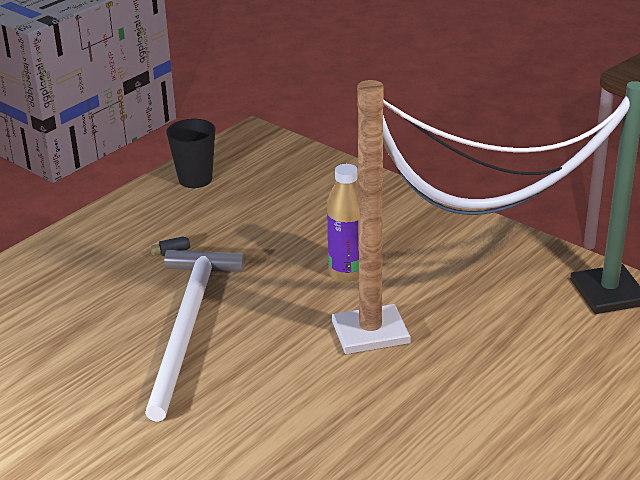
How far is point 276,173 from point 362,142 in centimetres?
53.1

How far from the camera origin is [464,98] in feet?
12.005

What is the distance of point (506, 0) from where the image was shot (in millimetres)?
4259

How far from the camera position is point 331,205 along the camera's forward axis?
5.411 feet

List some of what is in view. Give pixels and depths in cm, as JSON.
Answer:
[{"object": "plug", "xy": [170, 245], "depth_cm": 175.7}, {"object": "hammer", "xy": [186, 318], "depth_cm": 160.3}]

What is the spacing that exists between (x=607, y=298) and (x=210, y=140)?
648mm

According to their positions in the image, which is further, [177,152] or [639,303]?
[177,152]

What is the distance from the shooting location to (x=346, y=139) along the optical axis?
3.469m

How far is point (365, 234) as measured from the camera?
1.505m

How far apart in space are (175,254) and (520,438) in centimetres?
56.6

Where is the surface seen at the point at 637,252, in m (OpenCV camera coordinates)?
(0.771, 0.030, 2.972)

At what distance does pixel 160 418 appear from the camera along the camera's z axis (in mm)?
1472

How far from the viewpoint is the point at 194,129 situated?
193.0cm

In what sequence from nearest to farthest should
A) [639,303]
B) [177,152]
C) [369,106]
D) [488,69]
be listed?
[369,106]
[639,303]
[177,152]
[488,69]

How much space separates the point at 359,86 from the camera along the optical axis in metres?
1.406

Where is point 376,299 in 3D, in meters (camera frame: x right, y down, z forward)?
(0.072, 0.076, 1.562)

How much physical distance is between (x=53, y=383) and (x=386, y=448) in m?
0.432

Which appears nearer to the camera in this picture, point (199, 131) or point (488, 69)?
point (199, 131)
